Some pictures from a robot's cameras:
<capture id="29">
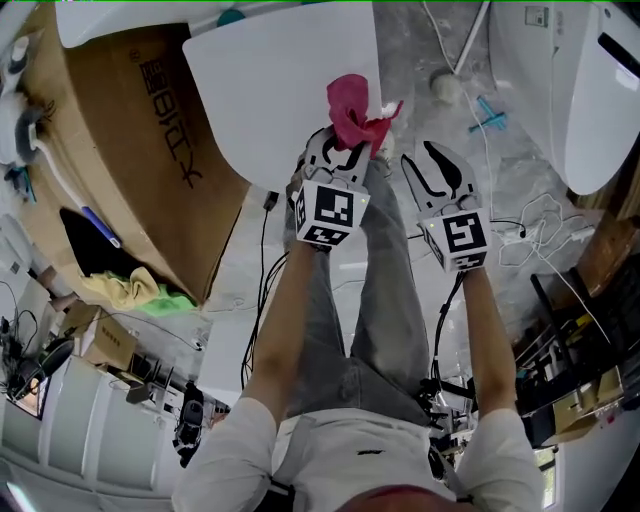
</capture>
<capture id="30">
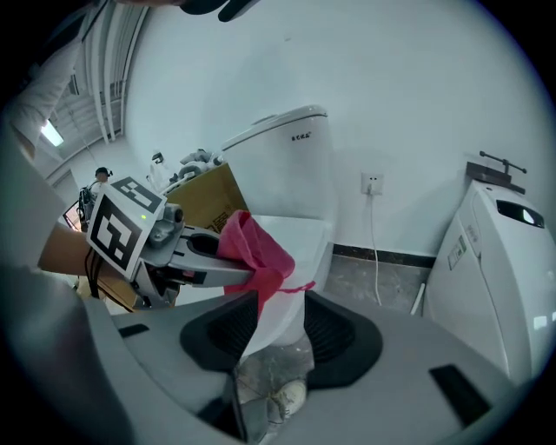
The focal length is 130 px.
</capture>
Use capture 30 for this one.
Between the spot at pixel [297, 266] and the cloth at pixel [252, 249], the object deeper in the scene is the spot at pixel [297, 266].
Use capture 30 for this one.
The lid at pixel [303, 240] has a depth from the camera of 34 cm.
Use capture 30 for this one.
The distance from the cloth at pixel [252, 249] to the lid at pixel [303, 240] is 20 cm.
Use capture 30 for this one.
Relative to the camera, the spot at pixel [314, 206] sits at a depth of 40 cm.
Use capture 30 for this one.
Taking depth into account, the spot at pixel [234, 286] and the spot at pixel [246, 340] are 8 cm apart.
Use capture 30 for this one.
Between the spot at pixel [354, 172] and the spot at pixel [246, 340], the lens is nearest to the spot at pixel [246, 340].
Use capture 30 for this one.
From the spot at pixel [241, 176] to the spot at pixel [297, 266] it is 39 cm.
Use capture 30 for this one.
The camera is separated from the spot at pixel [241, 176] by 48 cm.
